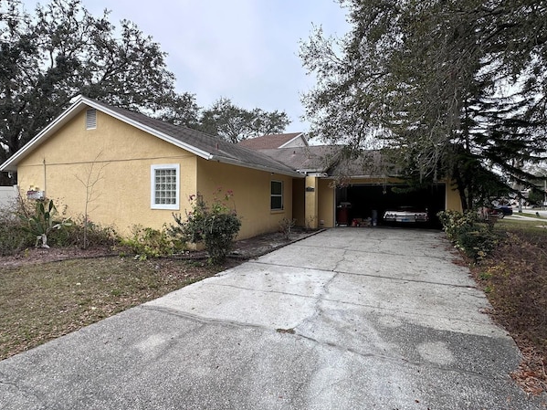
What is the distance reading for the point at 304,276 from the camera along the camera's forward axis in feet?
19.5

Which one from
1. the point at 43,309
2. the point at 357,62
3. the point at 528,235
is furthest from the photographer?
the point at 528,235

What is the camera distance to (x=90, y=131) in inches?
381

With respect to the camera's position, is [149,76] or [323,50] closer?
[323,50]

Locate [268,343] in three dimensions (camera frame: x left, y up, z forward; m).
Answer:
(0.05, -1.51, 3.26)

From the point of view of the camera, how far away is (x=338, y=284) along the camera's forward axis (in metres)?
5.42

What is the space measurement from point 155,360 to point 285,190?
1089cm

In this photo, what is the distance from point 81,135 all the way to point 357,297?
32.4ft

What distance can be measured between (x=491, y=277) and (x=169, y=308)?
552 centimetres

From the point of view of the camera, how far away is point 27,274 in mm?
5922

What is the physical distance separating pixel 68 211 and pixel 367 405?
11054 millimetres

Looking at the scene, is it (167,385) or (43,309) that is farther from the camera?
(43,309)

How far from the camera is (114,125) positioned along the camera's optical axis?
30.3ft

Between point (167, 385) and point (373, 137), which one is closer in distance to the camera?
point (167, 385)

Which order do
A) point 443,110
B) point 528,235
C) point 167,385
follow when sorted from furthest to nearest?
point 528,235
point 443,110
point 167,385

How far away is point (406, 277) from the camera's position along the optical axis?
596 centimetres

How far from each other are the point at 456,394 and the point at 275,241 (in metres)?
7.72

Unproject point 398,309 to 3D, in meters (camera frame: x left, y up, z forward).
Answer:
(-1.79, -1.49, 4.26)

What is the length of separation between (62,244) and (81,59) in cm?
1572

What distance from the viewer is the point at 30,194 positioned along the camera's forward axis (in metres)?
10.5

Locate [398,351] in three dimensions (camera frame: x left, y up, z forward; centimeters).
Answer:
(-130, -152, 310)

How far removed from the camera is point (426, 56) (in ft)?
18.1

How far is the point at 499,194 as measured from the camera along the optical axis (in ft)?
35.6
